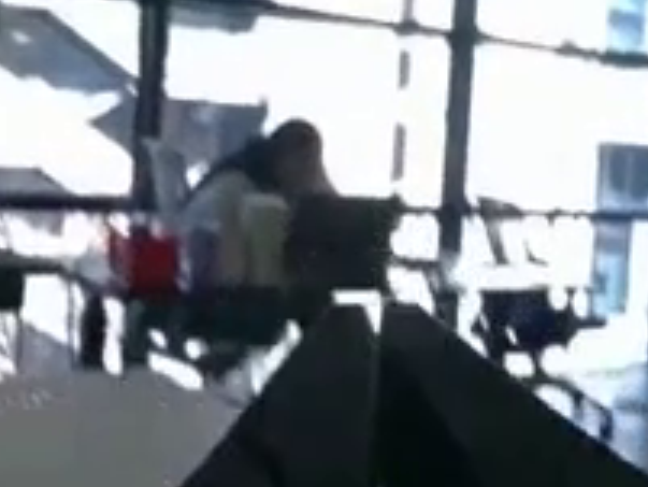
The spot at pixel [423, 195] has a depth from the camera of 14.6ft.
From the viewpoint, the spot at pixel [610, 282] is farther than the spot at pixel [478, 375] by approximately 16.1ft.
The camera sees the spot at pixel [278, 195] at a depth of 9.0ft.
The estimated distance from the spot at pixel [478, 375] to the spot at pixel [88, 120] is 12.4ft.
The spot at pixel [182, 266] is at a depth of 8.4ft.
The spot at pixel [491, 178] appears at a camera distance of 15.2ft.
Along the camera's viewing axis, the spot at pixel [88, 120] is 12.3ft out.
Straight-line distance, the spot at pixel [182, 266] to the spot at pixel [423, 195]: 6.8ft.
